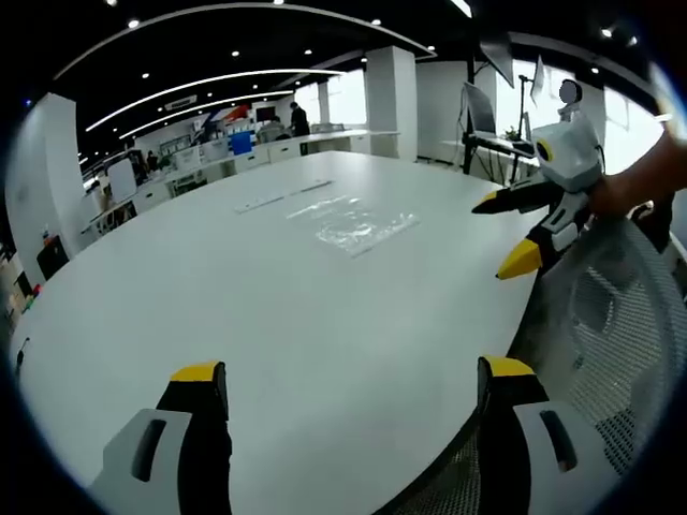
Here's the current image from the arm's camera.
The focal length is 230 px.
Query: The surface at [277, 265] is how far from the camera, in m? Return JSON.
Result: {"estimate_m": 0.321}
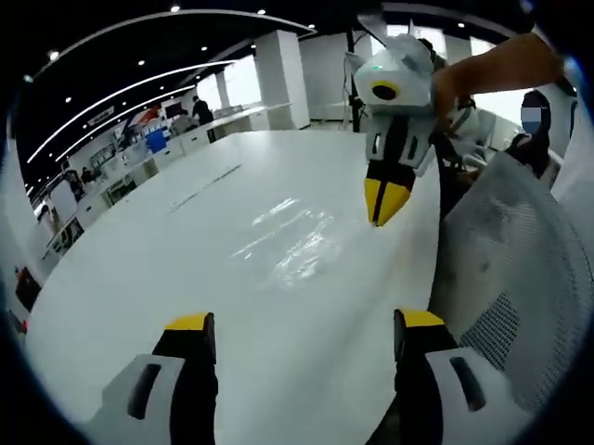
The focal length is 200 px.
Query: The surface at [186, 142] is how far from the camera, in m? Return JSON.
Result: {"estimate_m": 2.064}
